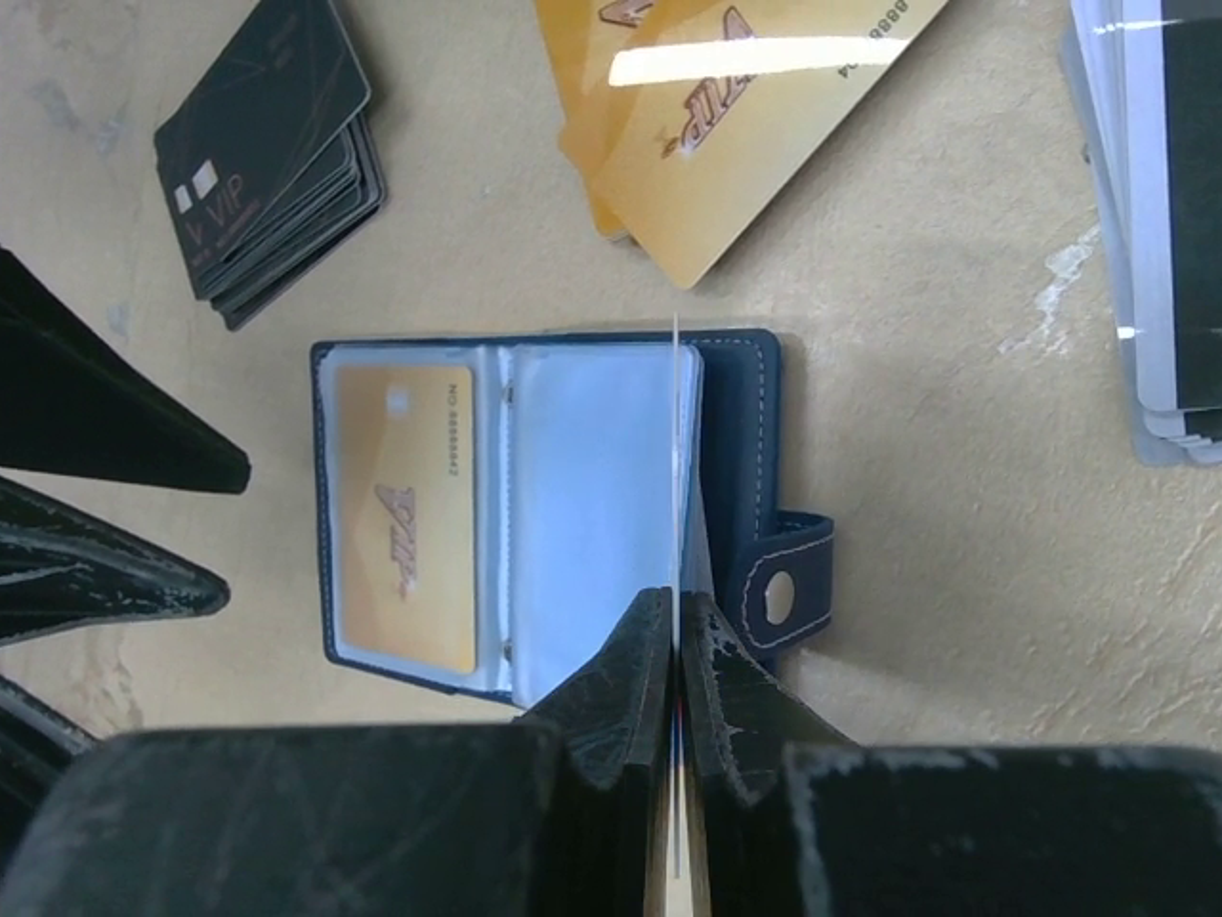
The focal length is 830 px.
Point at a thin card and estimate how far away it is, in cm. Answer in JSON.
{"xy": [407, 434], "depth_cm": 23.3}
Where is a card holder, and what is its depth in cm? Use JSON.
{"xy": [503, 505], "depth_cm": 21.4}
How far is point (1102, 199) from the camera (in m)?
0.16
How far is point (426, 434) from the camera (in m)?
0.23
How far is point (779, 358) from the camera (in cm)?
18.5
